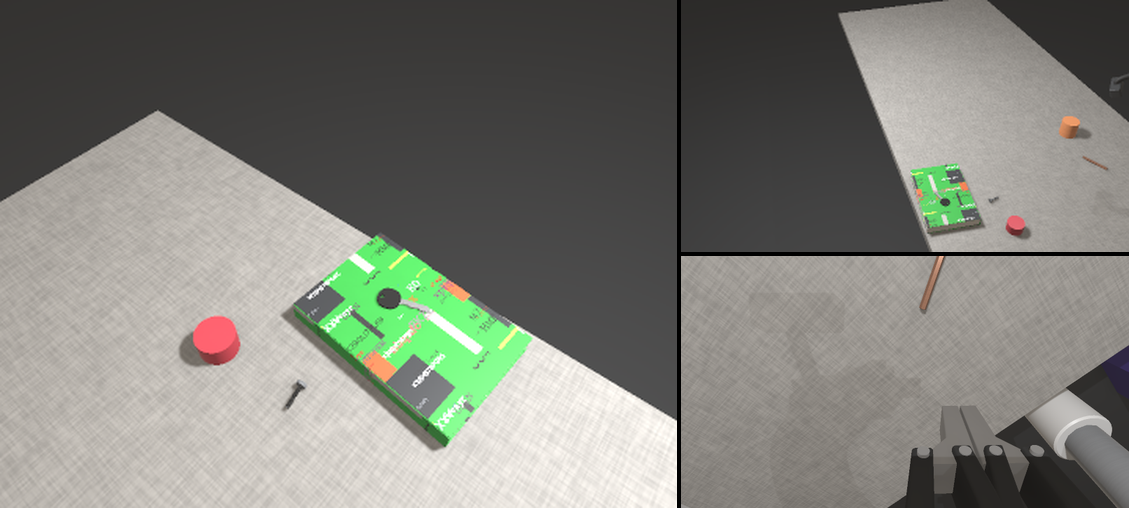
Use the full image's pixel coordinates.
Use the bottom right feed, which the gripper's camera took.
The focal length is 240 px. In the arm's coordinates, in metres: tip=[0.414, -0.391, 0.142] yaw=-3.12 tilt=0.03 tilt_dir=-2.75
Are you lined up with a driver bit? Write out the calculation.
Driver bit: at (932, 282)
Going straight down, the gripper lands at: (917, 321)
Error right in the picture ≈ 0.013 m
Error up in the picture ≈ 0.047 m
Picture right, in the arm's axes = (cos(yaw), sin(yaw)) = (cos(-3.12), sin(-3.12)) = (-1.000, -0.022)
Picture up, in the arm's axes = (-sin(yaw), cos(yaw)) = (0.022, -1.000)
Move = error right × picture right + error up × picture up = 0.013 × (-1.000, -0.022) + 0.047 × (0.022, -1.000) = (-0.012, -0.047) m
Target = tip + move = (0.414, -0.391) + (-0.012, -0.047) = (0.402, -0.438) m
Distance to move = √((-0.012)² + (-0.047)²) = 0.049 m
Lined up (within 0.02 m)? 0.049 ≥ 0.02, so no
